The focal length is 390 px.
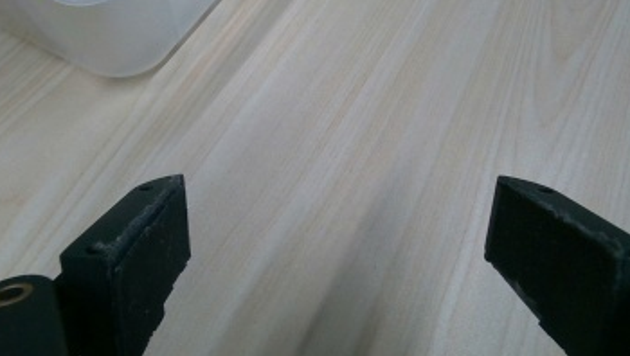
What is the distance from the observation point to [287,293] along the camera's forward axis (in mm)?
138

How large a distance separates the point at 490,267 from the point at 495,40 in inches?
4.54

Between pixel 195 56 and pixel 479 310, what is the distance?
0.517ft

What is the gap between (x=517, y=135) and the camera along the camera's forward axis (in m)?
0.173

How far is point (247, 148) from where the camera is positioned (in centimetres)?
16.0

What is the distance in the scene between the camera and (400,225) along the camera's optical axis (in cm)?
15.2

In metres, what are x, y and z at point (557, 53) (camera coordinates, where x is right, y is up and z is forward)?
(0.120, 0.062, 0.195)

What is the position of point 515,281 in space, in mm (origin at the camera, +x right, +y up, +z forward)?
(45, -23, 88)

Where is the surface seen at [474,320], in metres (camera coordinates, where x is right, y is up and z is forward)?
(0.056, -0.051, 0.140)

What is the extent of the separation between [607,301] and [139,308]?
0.264 feet

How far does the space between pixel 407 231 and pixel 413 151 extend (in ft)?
0.115

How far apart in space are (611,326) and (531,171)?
0.112 metres

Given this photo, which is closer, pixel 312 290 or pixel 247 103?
pixel 312 290

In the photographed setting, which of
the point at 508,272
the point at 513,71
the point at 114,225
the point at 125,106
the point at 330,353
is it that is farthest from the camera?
the point at 513,71

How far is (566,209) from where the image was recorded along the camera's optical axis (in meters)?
0.078

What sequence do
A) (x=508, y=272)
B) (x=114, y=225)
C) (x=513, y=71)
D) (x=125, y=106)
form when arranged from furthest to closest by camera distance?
(x=513, y=71)
(x=125, y=106)
(x=508, y=272)
(x=114, y=225)

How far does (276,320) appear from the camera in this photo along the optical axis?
0.134 metres

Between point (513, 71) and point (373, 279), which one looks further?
point (513, 71)

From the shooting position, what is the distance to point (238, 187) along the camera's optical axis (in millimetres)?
153

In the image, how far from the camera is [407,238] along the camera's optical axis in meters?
0.150

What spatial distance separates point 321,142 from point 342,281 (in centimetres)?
5.7

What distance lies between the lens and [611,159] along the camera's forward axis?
17.2cm
